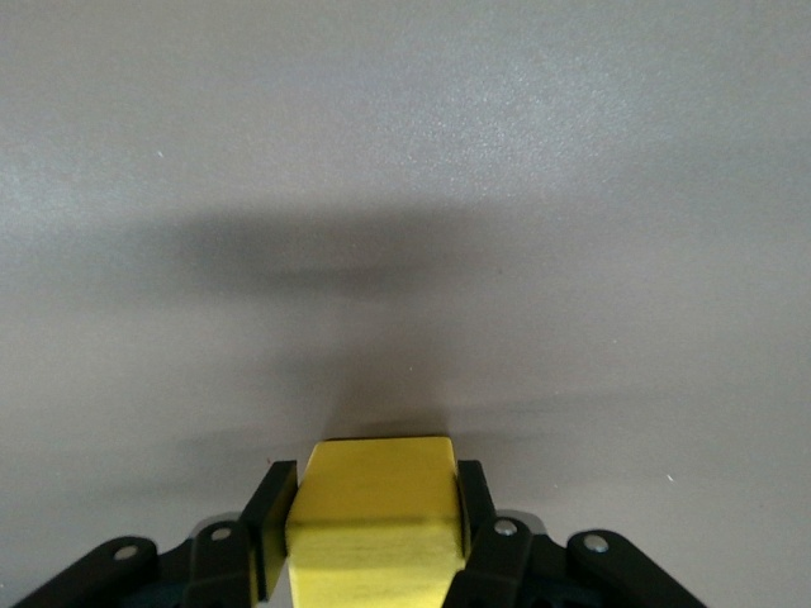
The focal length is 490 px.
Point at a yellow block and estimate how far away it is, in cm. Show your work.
Location: (373, 519)
Edge pixels: (286, 527), (460, 521)
Apparent size = √((460 − 286)² + (527 − 521)²) = 174 px
Real size ≈ 4.5 cm
Depth = focal length × real size ÷ apparent size = 490 × 4.5 ÷ 174 = 12.7 cm
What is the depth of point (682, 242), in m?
0.16
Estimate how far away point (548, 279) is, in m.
0.16
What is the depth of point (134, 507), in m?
0.18
